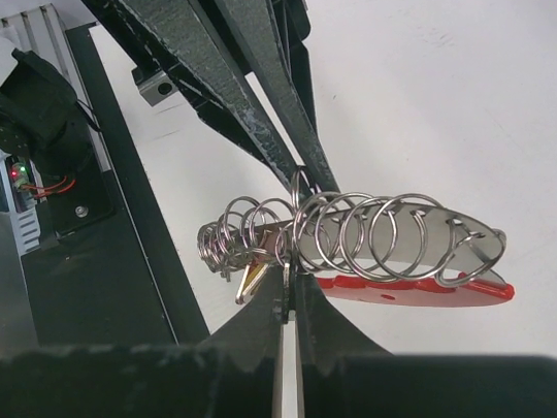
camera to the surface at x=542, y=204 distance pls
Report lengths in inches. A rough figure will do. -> The depth of the surface at x=542, y=204 is 19 in.
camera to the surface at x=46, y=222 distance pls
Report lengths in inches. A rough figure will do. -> The depth of the surface at x=46, y=222 is 19 in.
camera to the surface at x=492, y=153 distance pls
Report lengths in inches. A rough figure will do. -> The depth of the surface at x=492, y=153 is 20 in.
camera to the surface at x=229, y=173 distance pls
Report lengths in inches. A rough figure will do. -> The depth of the surface at x=229, y=173 is 20 in.
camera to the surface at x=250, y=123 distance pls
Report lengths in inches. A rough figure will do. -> The depth of the surface at x=250, y=123 is 5 in.
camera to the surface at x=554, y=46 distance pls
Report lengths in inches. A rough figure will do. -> The depth of the surface at x=554, y=46 is 23 in.
